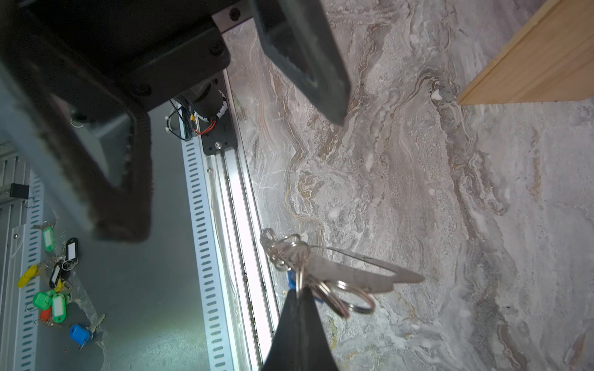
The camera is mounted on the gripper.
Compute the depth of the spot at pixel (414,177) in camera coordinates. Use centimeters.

36.9 centimetres

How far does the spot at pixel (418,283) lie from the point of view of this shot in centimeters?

33.1 centimetres

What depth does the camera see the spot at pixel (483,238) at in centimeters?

33.4 centimetres

